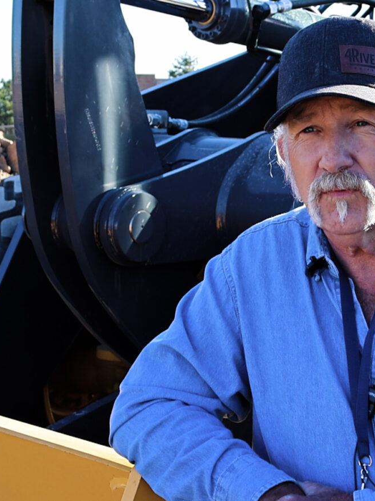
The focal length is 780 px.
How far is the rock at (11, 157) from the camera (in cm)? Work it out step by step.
Endpoints: (11, 143), (14, 172)
Physical size ~ 36.7 cm
Size in the image = sqrt((14 - 11)**2 + (172 - 143)**2) = 29 px
Depth = focal length * physical size / size in the image = 780 * 36.7 / 29 = 987.1 cm
